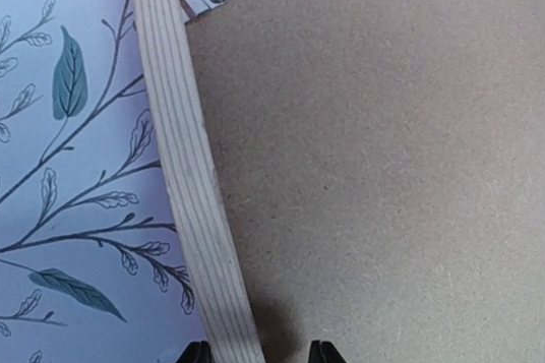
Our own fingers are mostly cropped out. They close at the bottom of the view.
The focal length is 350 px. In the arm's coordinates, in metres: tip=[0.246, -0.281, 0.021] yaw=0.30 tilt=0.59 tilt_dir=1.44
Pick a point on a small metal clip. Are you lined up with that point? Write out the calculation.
Small metal clip: pixel (198, 3)
Spot straight below the gripper: (261, 356)
Gap right in the picture ≈ -0.020 m
Gap up in the picture ≈ 0.112 m
Picture right, in the arm's axes = (cos(yaw), sin(yaw)) = (cos(0.30), sin(0.30)) = (0.955, 0.296)
Picture up, in the arm's axes = (-sin(yaw), cos(yaw)) = (-0.296, 0.955)
Move = gap right × picture right + gap up × picture up = -0.020 × (0.955, 0.296) + 0.112 × (-0.296, 0.955) = (-0.052, 0.101) m
New position = tip + move = (0.246, -0.281) + (-0.052, 0.101) = (0.194, -0.180) m
Distance to move = √((-0.052)² + 0.101²) = 0.114 m
Lined up (within 0.02 m)? 0.114 ≥ 0.02, so no
